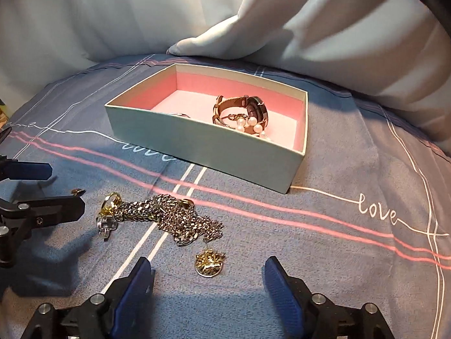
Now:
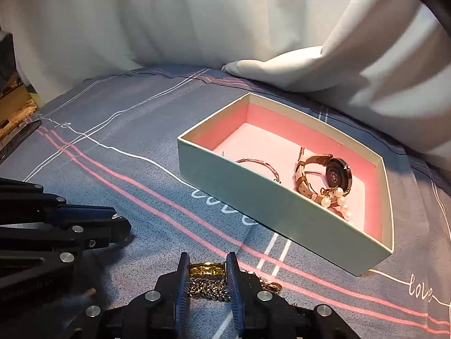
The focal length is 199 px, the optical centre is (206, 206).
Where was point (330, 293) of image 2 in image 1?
[248, 207]
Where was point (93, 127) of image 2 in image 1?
[53, 121]
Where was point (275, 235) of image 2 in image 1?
[191, 165]
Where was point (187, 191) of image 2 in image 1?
[119, 146]
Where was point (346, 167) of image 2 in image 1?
[260, 103]
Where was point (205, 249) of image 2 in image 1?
[128, 182]
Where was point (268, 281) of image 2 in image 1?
[180, 199]
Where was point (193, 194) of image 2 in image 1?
[123, 147]
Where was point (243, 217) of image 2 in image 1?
[163, 156]
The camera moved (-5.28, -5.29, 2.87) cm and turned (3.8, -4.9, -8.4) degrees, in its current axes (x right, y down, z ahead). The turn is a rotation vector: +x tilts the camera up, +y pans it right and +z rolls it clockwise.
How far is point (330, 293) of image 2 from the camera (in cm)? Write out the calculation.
Same point in image 1: (248, 207)
Lens distortion: too large to triangulate
Estimated depth ~ 12.7 cm
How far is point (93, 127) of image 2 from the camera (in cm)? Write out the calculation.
Same point in image 1: (53, 121)
Lens distortion: too large to triangulate
Estimated depth ~ 27.7 cm
